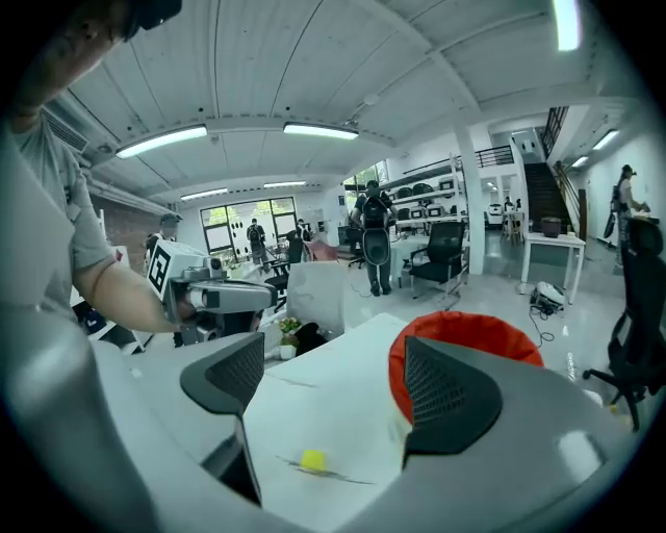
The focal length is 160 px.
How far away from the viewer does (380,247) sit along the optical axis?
198.2 centimetres

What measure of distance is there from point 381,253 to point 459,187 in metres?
1.773

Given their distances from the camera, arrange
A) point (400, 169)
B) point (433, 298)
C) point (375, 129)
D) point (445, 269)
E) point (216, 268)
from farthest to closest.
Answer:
point (400, 169) > point (375, 129) > point (433, 298) > point (445, 269) > point (216, 268)

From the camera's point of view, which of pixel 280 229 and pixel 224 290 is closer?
pixel 224 290

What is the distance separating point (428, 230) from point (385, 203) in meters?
2.762

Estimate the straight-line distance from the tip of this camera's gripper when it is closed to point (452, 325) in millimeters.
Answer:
219

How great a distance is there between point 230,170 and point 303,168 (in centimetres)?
191.8

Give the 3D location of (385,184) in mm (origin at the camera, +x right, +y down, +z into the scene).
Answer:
(1104, -1596, 3041)

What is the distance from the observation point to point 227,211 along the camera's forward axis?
194.38 inches

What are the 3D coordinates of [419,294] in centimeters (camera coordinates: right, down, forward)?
(124.5, 49.0, 206.2)

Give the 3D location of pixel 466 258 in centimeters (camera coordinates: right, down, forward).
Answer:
(247.8, -2.6, 239.7)

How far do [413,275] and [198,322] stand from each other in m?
1.984

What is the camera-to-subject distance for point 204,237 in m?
4.611

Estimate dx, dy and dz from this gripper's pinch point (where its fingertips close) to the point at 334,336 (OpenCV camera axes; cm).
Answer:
(1.3, 36.5, 69.5)

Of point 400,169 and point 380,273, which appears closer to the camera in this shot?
point 380,273

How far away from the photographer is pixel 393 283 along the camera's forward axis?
253.2 cm

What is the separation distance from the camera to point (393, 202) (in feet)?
9.927

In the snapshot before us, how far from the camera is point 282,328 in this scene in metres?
0.877

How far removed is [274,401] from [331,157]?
4471mm

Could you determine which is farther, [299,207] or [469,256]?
[299,207]

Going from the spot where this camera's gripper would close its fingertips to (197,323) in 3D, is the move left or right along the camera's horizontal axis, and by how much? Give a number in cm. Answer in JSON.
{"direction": "left", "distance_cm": 17.0}

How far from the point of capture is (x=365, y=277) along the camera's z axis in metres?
3.107

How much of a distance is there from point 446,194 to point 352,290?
228.1 centimetres

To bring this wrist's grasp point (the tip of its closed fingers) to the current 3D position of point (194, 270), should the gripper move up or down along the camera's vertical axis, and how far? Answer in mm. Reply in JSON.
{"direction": "up", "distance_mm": 40}

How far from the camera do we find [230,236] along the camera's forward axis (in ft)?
16.815

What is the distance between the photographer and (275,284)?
81.12 inches

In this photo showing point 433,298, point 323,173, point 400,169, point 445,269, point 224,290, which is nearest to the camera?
point 224,290
